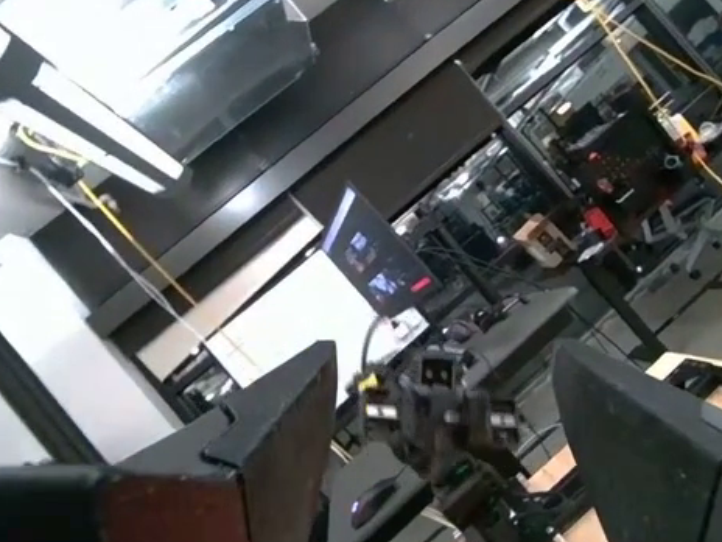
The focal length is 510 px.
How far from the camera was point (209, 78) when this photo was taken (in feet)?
9.882

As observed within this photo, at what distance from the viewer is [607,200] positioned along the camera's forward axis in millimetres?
2328

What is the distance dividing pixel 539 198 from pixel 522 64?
0.983 meters

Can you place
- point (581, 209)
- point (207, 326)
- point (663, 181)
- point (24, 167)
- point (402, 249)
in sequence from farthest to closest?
point (207, 326)
point (24, 167)
point (581, 209)
point (663, 181)
point (402, 249)

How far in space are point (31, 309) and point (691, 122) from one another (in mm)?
4330

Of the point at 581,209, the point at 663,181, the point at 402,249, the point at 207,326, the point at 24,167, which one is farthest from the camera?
the point at 207,326

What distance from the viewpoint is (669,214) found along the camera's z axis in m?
3.326

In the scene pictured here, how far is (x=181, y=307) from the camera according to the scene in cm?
354.9

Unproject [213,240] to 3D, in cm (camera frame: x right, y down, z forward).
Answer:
(-97.6, -20.2, 346.9)

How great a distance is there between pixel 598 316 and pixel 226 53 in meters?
2.847

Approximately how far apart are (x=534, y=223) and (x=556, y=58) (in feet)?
4.473

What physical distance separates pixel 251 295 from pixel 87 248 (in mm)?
1177

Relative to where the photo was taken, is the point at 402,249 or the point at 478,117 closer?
the point at 402,249

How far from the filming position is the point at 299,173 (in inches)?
134.48

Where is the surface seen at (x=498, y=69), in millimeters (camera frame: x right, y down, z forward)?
(968, -1412, 3463)

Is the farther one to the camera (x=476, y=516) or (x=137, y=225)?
(x=137, y=225)

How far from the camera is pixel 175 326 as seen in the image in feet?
12.371

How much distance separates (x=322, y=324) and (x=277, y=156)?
1.176m

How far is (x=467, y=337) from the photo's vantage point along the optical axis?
1419mm

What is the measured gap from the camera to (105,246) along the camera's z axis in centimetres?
353.9

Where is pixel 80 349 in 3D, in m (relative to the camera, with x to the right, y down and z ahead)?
(-1.907, 0.537, 3.585)

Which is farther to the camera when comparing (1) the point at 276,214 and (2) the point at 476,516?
(1) the point at 276,214

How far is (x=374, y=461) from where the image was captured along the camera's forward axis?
133.0cm
